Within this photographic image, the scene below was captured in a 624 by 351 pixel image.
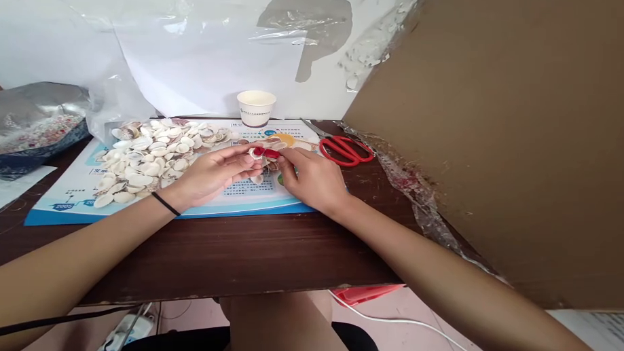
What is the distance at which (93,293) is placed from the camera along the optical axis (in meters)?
0.193

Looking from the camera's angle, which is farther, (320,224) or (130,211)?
(320,224)

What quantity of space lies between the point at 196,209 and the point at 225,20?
367 millimetres

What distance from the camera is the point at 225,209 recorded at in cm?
28.0

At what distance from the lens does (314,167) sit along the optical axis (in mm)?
268

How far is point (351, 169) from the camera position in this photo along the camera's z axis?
40.4 cm

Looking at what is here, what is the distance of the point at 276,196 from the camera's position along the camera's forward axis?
0.319 meters

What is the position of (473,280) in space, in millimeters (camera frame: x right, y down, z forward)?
(148, 130, 260)

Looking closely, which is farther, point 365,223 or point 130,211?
point 365,223

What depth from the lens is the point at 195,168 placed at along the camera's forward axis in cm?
24.9

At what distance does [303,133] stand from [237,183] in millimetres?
206

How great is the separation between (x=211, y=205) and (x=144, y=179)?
110 mm

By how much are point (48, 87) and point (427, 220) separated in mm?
700

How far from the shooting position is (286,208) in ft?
1.003

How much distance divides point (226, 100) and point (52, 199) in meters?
0.345

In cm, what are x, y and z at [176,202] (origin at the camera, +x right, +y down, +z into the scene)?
(-15.8, 4.4, 23.5)

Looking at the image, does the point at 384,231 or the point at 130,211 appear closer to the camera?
the point at 130,211

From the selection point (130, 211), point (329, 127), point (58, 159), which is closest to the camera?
point (130, 211)

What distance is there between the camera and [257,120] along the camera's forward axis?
40.5 centimetres

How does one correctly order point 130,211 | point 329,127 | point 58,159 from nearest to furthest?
point 130,211 → point 58,159 → point 329,127

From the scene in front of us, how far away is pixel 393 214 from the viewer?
0.353 metres

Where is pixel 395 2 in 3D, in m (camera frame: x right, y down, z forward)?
(0.119, -0.326, 0.302)

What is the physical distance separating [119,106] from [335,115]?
0.420 meters
